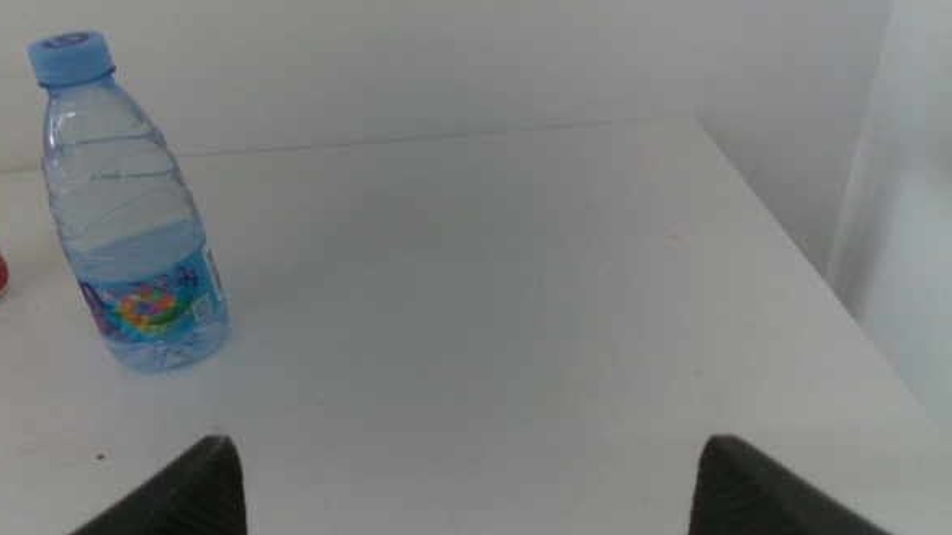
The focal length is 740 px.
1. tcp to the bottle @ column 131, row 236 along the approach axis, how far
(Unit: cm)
About 23 cm, forward only.
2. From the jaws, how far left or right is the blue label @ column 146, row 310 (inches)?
Something like 6 in to the left.
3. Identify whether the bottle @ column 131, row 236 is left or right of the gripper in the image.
Hmm, left.
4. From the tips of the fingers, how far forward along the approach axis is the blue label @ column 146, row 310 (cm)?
Roughly 23 cm ahead of the tips.
